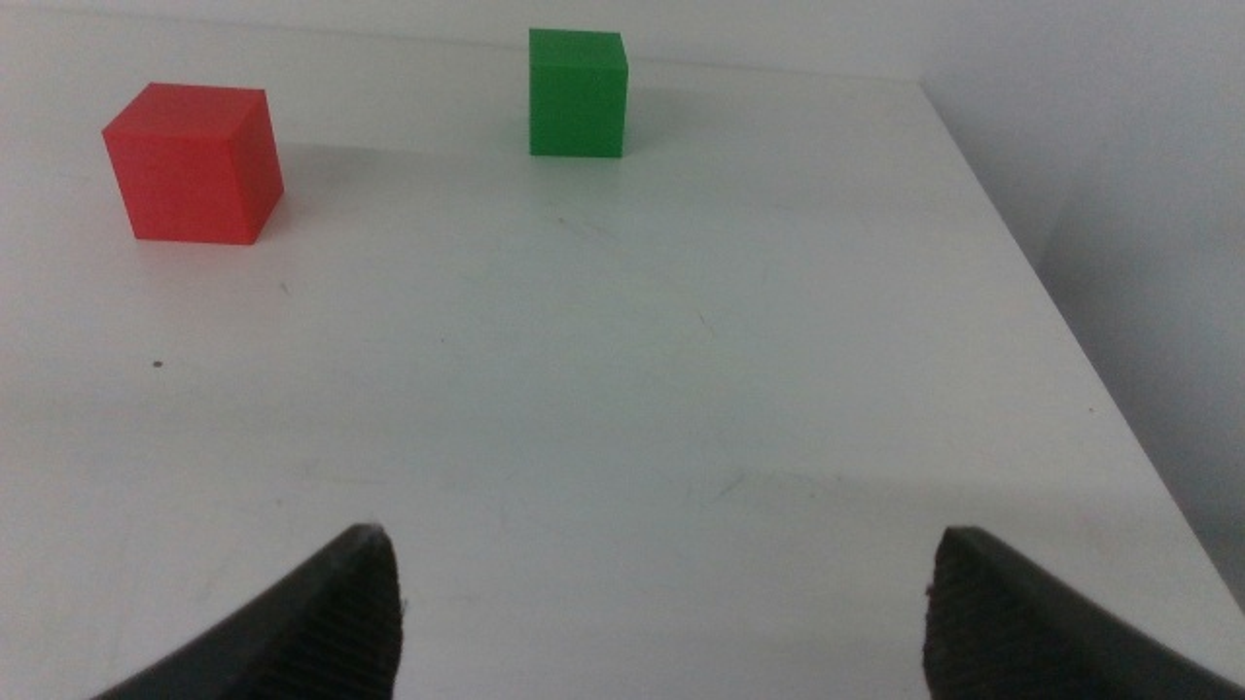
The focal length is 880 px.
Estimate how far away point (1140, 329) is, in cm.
57.1
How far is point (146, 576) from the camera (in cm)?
25.5
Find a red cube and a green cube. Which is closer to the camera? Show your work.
Red cube: at (187, 139), depth ≈ 36.0 cm
Green cube: at (576, 59), depth ≈ 44.9 cm
Comparison: 36.0 < 44.9
Closer to the camera: red cube
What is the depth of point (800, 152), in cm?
50.6
